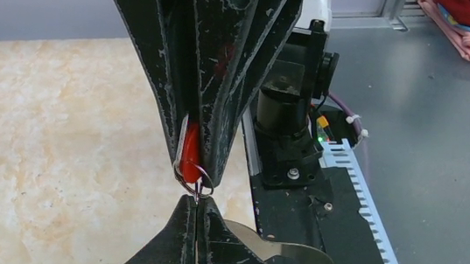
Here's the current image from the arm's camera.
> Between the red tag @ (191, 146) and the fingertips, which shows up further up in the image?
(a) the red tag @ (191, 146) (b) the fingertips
(a) the red tag @ (191, 146)
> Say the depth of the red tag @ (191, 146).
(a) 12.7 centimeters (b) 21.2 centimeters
(a) 12.7 centimeters
